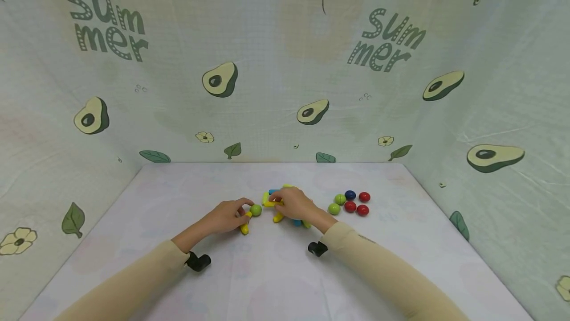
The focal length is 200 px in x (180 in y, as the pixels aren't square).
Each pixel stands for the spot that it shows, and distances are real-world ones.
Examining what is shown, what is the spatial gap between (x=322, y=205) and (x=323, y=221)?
19.4cm

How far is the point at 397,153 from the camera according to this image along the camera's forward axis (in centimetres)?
78.5

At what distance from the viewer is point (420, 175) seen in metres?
0.720

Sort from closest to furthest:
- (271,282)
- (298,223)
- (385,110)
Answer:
(271,282), (298,223), (385,110)

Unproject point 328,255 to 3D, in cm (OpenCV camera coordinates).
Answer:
(10.8, 25.2, 48.9)

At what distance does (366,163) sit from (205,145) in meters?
0.612

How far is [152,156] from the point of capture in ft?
2.474

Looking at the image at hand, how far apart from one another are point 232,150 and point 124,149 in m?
0.332

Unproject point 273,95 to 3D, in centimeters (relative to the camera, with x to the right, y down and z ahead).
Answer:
(-3.1, -20.3, 56.7)

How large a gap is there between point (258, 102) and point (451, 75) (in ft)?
1.774

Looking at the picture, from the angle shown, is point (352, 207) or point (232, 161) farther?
point (232, 161)

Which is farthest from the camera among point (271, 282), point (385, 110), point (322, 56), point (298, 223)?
point (385, 110)

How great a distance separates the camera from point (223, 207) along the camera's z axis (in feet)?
1.666

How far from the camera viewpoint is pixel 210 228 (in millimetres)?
445

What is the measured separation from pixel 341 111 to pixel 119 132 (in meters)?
0.679

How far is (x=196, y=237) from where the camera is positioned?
41.7 centimetres

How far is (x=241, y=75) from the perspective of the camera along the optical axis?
0.517 m

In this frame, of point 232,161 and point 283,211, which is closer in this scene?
point 283,211

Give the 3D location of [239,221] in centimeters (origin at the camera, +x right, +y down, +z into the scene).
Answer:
(-11.2, 17.0, 51.1)

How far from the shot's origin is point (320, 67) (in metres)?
0.520

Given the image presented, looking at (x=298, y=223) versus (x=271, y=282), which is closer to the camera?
(x=271, y=282)

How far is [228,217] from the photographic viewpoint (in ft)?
1.612

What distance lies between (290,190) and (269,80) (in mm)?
324
